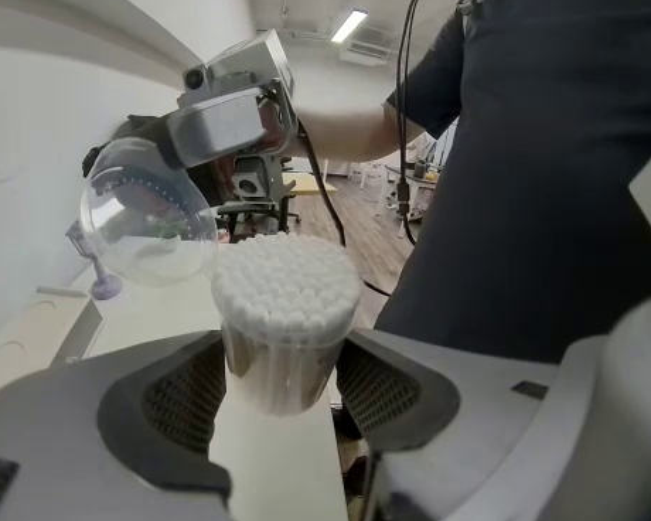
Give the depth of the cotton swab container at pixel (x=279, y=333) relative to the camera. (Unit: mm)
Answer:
I'd say 73 mm.
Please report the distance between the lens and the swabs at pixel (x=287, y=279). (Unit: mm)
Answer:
Roughly 86 mm from the viewpoint.
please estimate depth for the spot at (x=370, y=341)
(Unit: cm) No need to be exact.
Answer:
It's about 10 cm away.
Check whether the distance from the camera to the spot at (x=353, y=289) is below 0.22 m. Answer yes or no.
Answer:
Yes
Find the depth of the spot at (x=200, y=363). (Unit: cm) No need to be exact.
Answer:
Depth: 8 cm.
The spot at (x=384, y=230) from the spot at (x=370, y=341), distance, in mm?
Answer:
About 3210 mm.
